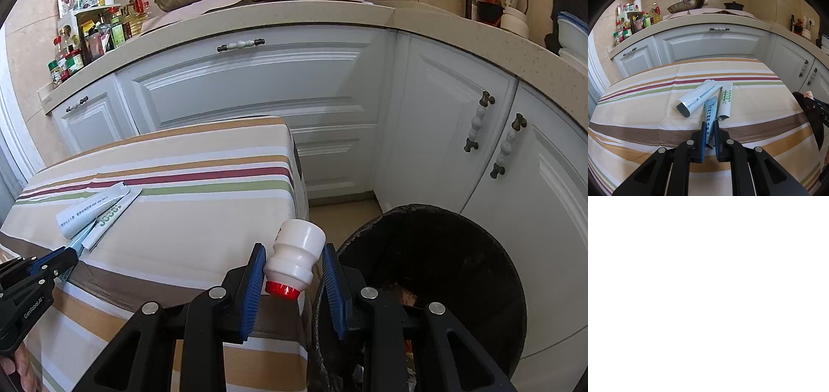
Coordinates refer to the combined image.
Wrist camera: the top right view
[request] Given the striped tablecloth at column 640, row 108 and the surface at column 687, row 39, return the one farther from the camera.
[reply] surface at column 687, row 39
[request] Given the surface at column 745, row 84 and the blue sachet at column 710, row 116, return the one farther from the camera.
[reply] surface at column 745, row 84
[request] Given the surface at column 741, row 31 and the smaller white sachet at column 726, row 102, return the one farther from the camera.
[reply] surface at column 741, row 31
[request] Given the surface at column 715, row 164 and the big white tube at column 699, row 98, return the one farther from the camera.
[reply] big white tube at column 699, row 98
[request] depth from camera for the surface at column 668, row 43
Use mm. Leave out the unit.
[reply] 435
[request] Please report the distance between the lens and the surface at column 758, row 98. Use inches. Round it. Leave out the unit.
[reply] 6
